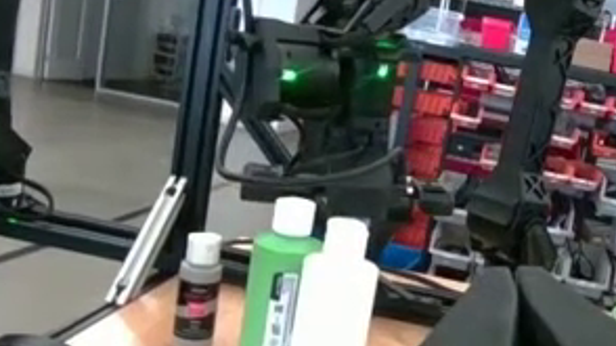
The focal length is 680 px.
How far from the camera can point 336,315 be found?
0.43 m

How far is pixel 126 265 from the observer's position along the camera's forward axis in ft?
2.35

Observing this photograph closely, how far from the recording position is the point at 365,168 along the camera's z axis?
546 millimetres

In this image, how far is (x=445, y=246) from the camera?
2.35 m

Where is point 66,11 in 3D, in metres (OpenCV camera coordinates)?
(-1.554, -1.062, 4.873)

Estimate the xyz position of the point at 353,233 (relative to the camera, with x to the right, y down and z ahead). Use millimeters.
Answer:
(30, 39, 441)

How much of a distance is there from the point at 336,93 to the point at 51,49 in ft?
15.59

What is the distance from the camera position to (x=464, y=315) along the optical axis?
8.2cm

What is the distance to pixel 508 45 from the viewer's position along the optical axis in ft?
7.56

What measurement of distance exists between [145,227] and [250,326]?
0.27m

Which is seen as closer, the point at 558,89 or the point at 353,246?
the point at 353,246

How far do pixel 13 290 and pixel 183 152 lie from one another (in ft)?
7.86

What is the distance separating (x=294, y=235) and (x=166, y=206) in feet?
0.96

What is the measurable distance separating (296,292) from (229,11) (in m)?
0.35

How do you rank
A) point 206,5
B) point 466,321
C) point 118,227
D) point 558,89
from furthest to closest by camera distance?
point 118,227, point 206,5, point 558,89, point 466,321

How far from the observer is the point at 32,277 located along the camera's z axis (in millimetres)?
3044

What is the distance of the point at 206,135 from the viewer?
76.3 centimetres

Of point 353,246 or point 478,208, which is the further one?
point 478,208

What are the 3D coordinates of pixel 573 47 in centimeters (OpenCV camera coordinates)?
(27.2, -13.1, 66.7)

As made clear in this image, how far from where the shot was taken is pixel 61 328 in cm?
62.7

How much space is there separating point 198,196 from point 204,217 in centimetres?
2.5

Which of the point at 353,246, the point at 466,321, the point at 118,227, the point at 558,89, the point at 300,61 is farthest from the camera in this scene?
the point at 118,227

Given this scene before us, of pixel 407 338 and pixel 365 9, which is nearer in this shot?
pixel 365 9
